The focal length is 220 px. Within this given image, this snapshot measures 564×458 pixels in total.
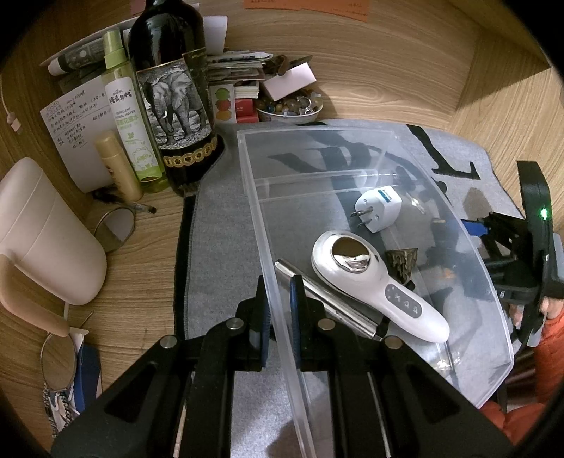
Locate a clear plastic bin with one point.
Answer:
(262, 225)

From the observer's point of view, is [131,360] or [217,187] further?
[217,187]

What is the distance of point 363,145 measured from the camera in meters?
0.199

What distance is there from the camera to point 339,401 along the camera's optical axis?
1.72 inches

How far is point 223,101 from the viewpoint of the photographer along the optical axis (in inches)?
8.89

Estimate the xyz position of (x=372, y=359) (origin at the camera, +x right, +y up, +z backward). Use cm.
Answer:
(3.2, -4.6, -6.2)

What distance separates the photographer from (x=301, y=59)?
0.241m

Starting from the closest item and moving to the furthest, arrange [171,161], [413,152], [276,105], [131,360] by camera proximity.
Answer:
[131,360] < [171,161] < [276,105] < [413,152]

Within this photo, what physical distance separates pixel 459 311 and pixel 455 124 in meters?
0.520

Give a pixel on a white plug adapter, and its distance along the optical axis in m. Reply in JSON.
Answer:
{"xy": [379, 208], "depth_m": 0.184}

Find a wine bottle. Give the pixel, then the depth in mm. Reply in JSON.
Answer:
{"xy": [173, 94], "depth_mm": 136}

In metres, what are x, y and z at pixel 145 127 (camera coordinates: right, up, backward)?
(-0.144, 0.106, -0.175)

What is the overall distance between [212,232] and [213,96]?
163 mm

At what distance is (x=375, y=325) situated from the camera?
0.463ft

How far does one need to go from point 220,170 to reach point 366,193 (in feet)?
0.511

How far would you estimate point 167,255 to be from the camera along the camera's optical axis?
7.65 inches

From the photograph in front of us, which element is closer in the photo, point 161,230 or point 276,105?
point 161,230

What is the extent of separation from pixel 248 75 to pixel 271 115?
7.2 centimetres

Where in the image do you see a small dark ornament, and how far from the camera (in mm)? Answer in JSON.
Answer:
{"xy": [402, 262], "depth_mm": 168}

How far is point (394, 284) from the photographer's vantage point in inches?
5.90

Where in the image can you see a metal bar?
[327, 299]

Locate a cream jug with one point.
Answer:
(42, 232)

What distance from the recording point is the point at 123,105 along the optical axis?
14.5 cm
